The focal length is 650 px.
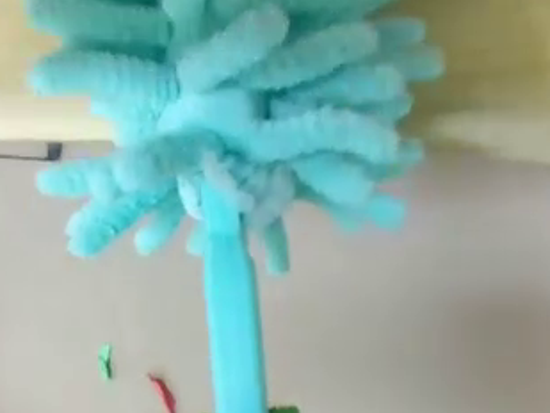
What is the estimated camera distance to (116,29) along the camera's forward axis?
0.386 ft

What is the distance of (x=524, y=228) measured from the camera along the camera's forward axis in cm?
30.4

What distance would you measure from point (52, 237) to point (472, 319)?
279 mm

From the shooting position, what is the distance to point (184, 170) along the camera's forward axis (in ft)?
0.373

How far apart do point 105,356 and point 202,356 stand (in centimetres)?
7.4

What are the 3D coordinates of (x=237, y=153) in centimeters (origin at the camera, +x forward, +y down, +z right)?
(11.7, -1.0, -0.7)

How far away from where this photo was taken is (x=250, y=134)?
113 millimetres

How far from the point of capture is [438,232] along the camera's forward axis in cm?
32.1

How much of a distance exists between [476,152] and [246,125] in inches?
3.02

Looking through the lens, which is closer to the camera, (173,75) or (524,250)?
(173,75)

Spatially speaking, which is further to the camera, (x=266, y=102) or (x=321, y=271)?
(x=321, y=271)

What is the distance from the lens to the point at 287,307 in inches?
13.92

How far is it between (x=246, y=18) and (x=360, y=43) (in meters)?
0.022

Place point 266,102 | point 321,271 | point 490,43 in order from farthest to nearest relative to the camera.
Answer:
point 321,271
point 490,43
point 266,102

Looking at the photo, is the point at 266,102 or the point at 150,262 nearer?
the point at 266,102

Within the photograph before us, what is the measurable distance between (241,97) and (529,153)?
3.27 inches

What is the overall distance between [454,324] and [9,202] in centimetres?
31.9

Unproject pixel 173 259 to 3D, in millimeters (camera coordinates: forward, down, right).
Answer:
(384, 31, -60)

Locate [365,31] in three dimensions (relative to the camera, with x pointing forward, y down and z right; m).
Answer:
(0.116, -0.032, 0.017)

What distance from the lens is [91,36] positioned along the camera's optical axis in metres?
0.119

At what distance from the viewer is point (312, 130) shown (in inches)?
4.49

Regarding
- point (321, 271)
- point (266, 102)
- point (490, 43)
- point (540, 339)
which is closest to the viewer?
point (266, 102)

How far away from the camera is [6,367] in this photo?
0.445 metres
